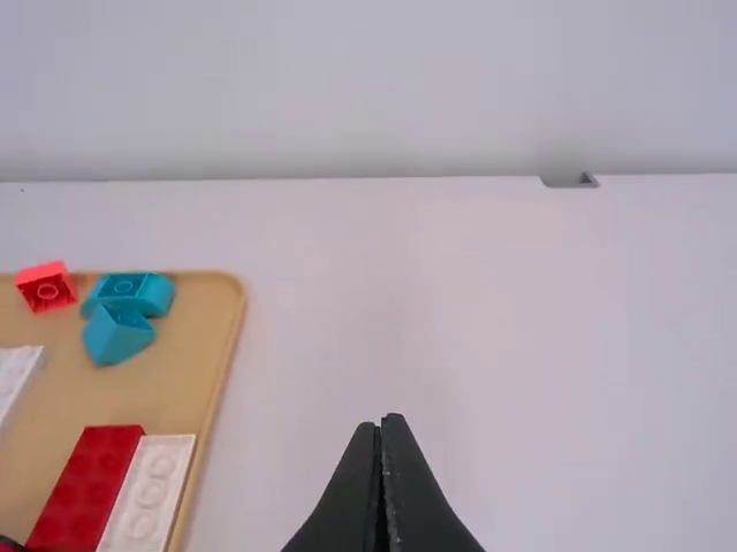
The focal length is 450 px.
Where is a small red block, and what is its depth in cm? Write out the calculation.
Pixel: (46, 285)
Edges: (39, 265), (51, 310)
Size in the image = sqrt((51 - 39)^2 + (310 - 265)^2) = 47 px
Real size: about 3.7 cm
Depth = focal length * real size / size in the image = 450 * 3.7 / 47 = 35.4 cm
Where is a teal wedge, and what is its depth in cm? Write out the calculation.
Pixel: (116, 336)
Edges: (102, 305), (129, 357)
Size in the image = sqrt((129 - 102)^2 + (357 - 305)^2) = 59 px
Real size: about 4.2 cm
Depth = focal length * real size / size in the image = 450 * 4.2 / 59 = 32.0 cm
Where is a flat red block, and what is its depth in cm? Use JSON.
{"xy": [90, 483], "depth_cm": 23.4}
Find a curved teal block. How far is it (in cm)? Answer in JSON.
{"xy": [143, 294], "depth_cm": 34.2}
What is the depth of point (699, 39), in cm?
47.8
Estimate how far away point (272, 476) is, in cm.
26.0
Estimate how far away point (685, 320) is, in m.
0.359
